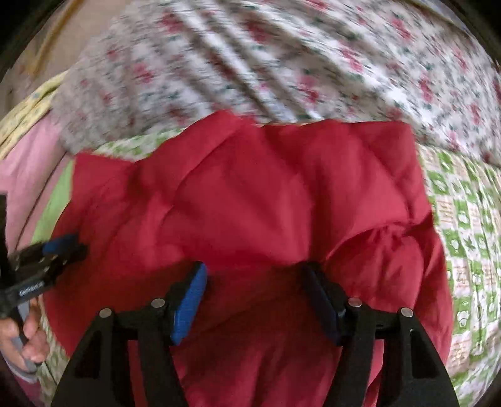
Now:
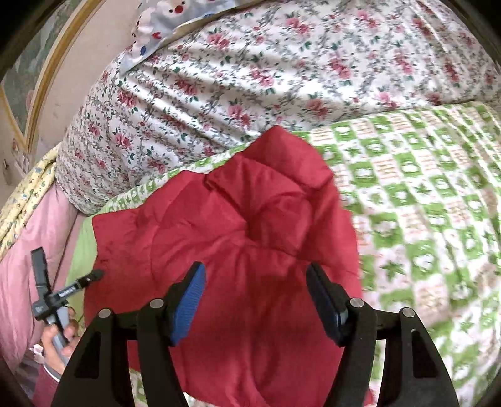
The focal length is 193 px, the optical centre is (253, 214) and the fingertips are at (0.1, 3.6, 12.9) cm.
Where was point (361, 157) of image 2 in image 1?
[428, 189]
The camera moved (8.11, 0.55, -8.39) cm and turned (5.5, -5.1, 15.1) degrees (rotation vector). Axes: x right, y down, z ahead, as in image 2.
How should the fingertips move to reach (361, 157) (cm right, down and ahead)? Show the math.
Same point in image 1: (428, 189)
Lens distortion: too large to triangulate
Estimated depth ≈ 25.6 cm
Right of the camera ≈ 16.6 cm
Down from the camera ≈ -8.9 cm
Offset = (right, down, depth) - fingertips = (16.6, -8.9, 25.6) - (0.1, 3.6, 12.9) = (16.5, -12.5, 12.7) cm
Between the fingers? no
